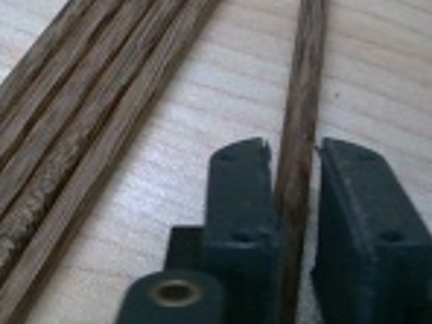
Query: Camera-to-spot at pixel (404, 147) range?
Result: Approximately 11.8 centimetres.
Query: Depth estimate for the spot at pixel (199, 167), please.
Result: Looks like 12.0 centimetres.
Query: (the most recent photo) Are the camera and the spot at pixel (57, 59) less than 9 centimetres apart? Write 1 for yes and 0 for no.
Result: 0
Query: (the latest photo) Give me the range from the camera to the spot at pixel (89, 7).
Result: About 13.4 centimetres.
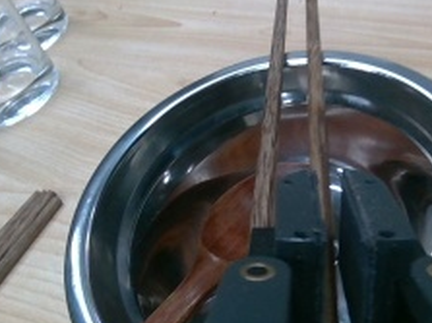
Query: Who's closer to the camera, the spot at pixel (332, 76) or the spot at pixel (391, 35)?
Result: The spot at pixel (332, 76) is nearer.
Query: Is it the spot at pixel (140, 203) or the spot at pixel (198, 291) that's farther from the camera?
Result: Looks like the spot at pixel (140, 203).
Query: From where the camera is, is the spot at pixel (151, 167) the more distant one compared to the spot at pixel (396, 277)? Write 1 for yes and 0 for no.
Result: 1
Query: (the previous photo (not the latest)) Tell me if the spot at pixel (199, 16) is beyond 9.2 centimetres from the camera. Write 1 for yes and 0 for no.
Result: 1
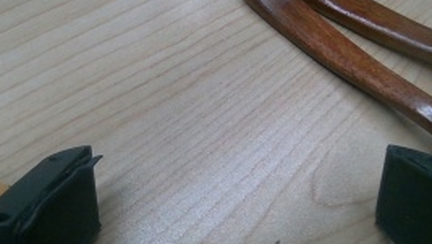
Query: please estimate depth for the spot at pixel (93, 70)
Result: That's 12.7 centimetres.
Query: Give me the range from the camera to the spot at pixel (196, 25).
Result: It's roughly 14.0 centimetres from the lens.
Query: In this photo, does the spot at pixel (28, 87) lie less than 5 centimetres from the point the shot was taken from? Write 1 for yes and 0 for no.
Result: 0
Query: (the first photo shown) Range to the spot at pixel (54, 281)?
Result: Estimated at 11.4 centimetres.
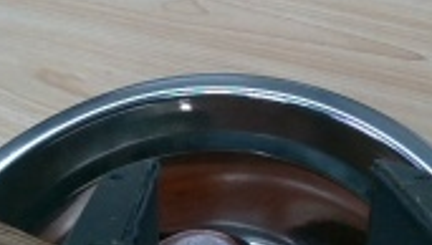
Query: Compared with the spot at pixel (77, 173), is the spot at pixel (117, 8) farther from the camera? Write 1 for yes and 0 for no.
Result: 1
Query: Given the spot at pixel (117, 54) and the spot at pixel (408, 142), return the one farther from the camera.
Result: The spot at pixel (117, 54) sits farther back.
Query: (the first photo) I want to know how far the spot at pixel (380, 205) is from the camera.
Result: The depth is 7.9 centimetres.
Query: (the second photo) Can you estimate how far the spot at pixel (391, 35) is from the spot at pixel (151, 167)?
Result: Straight line: 15.9 centimetres.
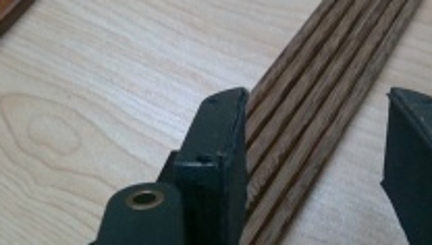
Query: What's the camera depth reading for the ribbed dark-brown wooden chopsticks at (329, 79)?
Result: 15.4 centimetres from the camera.
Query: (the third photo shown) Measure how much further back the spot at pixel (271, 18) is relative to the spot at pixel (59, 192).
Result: Roughly 7.1 centimetres farther from the camera.
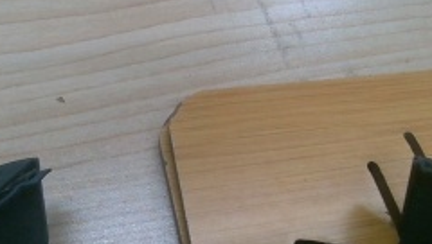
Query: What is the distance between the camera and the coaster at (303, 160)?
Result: Somewhere near 10.9 centimetres.
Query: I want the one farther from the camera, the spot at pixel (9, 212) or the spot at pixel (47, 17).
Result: I think the spot at pixel (47, 17).
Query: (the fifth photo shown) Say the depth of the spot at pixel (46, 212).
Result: The depth is 16.3 centimetres.
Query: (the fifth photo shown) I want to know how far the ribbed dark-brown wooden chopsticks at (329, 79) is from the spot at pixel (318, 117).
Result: Somewhere around 1.5 centimetres.
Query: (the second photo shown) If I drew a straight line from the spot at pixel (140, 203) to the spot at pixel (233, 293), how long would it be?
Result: About 10.4 centimetres apart.
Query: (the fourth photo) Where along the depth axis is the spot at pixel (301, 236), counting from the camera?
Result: 15.2 centimetres.
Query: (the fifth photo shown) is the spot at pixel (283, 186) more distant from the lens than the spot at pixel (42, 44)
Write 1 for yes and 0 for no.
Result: 0
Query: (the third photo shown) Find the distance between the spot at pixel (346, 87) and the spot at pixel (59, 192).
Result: Somewhere around 10.1 centimetres.
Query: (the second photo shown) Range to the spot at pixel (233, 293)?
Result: 6.4 centimetres from the camera.
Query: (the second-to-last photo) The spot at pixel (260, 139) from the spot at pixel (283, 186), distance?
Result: Somewhere around 1.7 centimetres.
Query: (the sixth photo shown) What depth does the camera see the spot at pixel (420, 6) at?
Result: 16.6 centimetres or so.
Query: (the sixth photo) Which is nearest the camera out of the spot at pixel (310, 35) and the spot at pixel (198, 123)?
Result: The spot at pixel (198, 123) sits closer.
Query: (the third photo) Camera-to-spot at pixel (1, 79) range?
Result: I'd say 12.3 centimetres.
